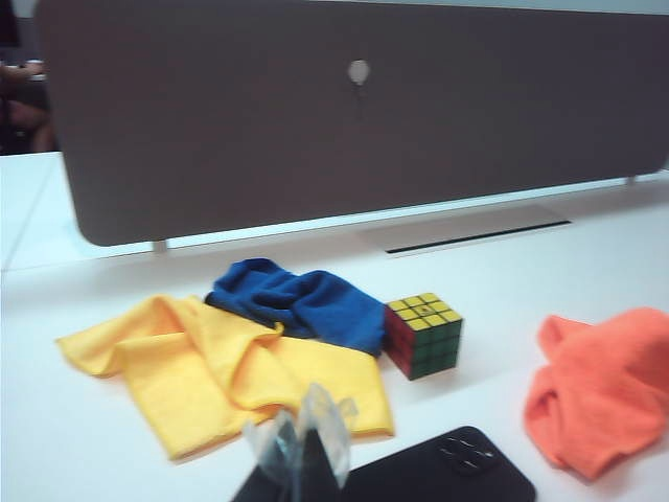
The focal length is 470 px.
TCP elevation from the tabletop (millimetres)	235
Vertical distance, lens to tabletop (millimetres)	310
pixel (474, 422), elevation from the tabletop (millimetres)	0
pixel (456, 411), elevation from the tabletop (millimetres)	0
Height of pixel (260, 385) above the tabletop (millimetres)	18
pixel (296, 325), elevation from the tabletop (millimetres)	16
